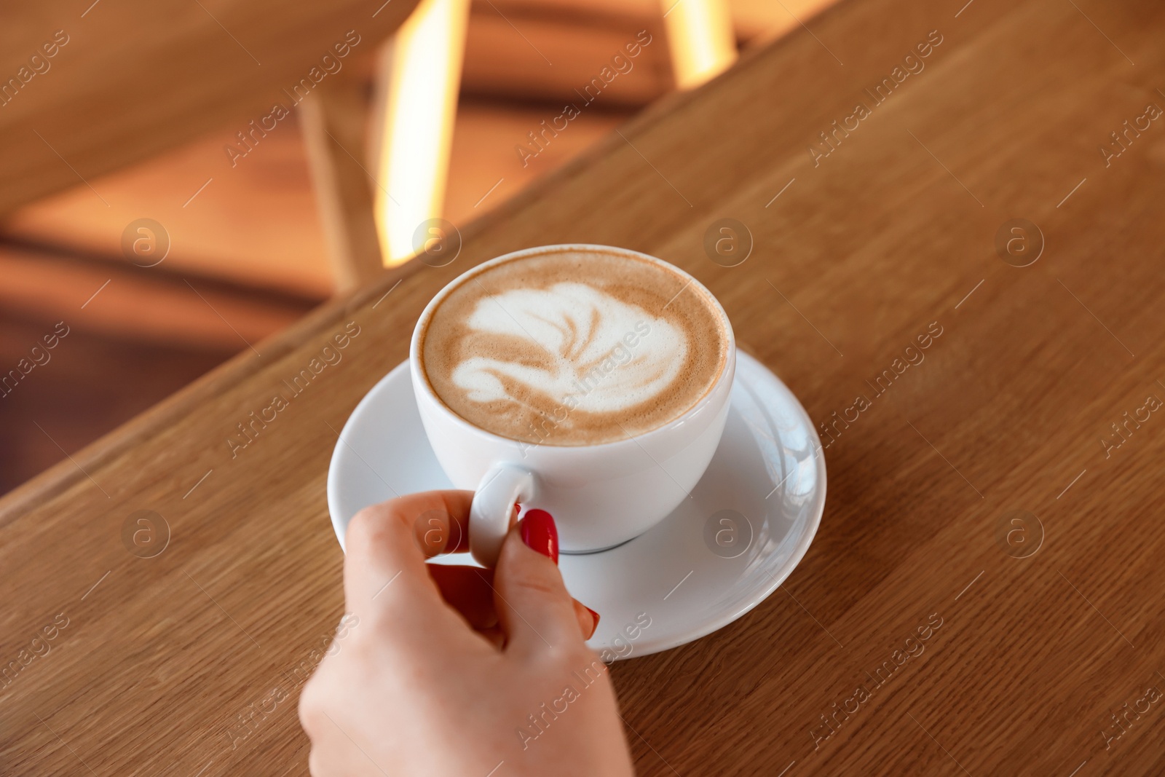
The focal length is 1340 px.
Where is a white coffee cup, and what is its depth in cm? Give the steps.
Pixel: (574, 473)
Endpoints: (437, 459), (714, 452)
Size in pixels = sqrt((714 - 437)**2 + (459 - 452)**2) = 277 px
True size ~ 8.3 cm
Depth = focal length * true size / size in pixels = 1340 * 8.3 / 277 = 40.2 cm
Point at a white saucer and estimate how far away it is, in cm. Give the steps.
Pixel: (663, 558)
Endpoints: (328, 474), (813, 534)
Size in pixels = sqrt((813 - 328)**2 + (534 - 474)**2) = 489 px
True size ~ 15.8 cm
Depth = focal length * true size / size in pixels = 1340 * 15.8 / 489 = 43.3 cm
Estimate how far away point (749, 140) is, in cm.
57.6
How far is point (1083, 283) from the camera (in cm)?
51.5
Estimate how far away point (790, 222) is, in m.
0.544
